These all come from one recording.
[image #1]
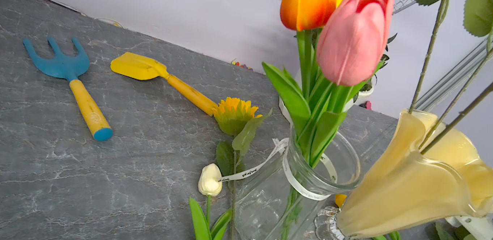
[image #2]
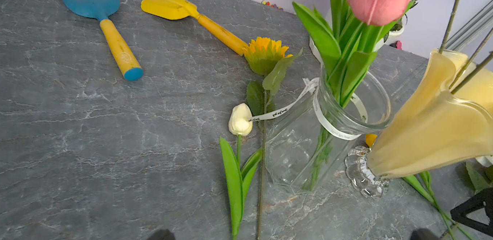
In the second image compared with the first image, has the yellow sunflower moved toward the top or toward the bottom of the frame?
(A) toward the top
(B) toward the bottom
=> (A)
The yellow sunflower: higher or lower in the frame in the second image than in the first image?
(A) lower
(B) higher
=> (B)
